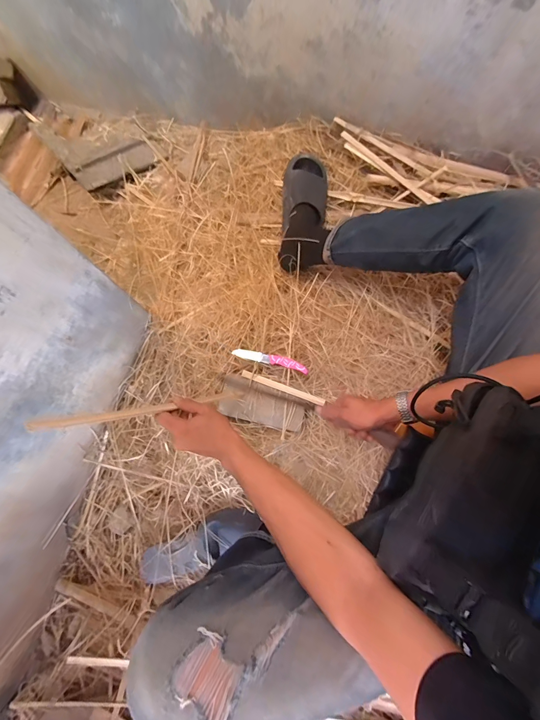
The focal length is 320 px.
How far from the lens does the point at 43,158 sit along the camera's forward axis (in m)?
1.097

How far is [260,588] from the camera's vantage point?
35.9 cm

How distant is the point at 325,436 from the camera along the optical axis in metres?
0.763

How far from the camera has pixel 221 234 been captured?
36.21 inches

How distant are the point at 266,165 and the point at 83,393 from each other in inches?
30.67

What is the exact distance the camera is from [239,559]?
0.542 meters

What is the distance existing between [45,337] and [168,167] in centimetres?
75.4

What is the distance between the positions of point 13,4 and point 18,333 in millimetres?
1093

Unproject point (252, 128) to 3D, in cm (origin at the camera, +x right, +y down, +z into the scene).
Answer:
(-5.7, -74.4, 101.7)

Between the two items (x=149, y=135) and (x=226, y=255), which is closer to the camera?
(x=226, y=255)

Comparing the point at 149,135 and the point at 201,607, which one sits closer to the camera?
the point at 201,607

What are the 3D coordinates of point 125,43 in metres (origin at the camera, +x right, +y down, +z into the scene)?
(-0.418, -0.914, 0.912)

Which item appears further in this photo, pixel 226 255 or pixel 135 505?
pixel 226 255

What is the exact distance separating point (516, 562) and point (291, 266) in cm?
67.3

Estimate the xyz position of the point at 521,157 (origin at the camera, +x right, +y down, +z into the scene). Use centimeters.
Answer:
(67.1, -54.0, 84.2)

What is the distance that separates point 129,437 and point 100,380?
16.5 centimetres

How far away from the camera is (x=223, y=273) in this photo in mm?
873

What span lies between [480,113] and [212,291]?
829mm

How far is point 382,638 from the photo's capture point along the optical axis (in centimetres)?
27.9

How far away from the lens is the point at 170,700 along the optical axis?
27.0 centimetres

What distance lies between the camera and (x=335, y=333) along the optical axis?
0.826 m

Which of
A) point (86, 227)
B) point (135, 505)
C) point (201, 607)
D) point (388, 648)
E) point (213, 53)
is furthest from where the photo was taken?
point (86, 227)

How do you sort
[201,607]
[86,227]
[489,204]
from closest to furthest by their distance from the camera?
[201,607], [489,204], [86,227]
